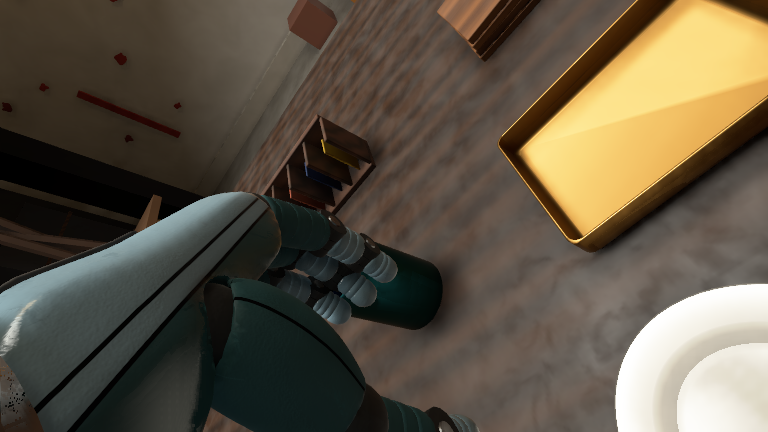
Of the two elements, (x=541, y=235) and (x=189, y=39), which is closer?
(x=541, y=235)

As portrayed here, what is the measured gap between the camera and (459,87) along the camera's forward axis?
596 millimetres

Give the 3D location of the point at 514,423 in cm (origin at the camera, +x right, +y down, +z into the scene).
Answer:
(11.9, 19.0, 37.5)

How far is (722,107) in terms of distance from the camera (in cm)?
32.4

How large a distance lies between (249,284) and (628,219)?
1.131 feet

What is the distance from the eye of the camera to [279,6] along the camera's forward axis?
3.695 metres

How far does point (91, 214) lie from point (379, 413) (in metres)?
5.648

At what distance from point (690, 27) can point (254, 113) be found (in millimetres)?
4352

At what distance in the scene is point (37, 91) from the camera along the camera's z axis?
3712 mm

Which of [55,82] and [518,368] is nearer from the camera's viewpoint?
[518,368]

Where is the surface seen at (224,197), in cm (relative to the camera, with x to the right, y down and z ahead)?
(-4.2, -0.5, 10.8)

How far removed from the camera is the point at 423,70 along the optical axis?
686 mm

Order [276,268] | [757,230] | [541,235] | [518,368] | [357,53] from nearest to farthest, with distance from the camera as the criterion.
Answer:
[276,268]
[757,230]
[518,368]
[541,235]
[357,53]

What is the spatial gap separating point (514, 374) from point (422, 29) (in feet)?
1.955

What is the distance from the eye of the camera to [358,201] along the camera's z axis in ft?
2.334

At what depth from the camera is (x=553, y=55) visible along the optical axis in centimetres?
47.9

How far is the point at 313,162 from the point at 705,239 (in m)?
0.529

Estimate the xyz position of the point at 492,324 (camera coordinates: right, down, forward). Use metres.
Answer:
(0.113, 0.113, 0.426)

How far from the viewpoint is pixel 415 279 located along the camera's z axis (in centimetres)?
46.9

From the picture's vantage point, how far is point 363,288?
17.4 centimetres

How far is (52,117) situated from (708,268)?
16.544 ft

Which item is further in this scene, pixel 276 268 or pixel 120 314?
pixel 276 268

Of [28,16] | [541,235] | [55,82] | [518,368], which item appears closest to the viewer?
[518,368]
